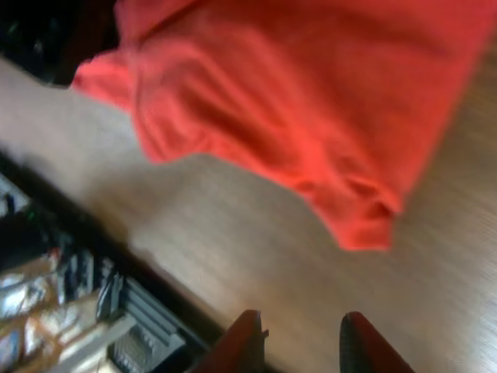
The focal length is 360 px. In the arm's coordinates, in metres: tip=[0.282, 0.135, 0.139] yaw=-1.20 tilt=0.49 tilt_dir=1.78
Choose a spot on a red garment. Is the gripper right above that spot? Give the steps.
Red garment: pixel (305, 88)
Going straight down, the gripper lands at: (417, 180)
Error right in the image ≈ -0.072 m
Error up in the image ≈ 0.053 m
Image right, in the arm's axes = (cos(yaw), sin(yaw)) = (cos(-1.20), sin(-1.20)) = (0.362, -0.932)
Image up, in the arm's axes = (-sin(yaw), cos(yaw)) = (0.932, 0.362)
Move = error right * image right + error up * image up = -0.072 * (0.362, -0.932) + 0.053 * (0.932, 0.362) = (0.023, 0.086) m
Goal = tip + move = (0.282, 0.135) + (0.023, 0.086) = (0.305, 0.221) m
Distance to move = sqrt(0.023^2 + 0.086^2) = 0.089 m
Lined up (within 0.02 m)? 0.089 >= 0.02, so no
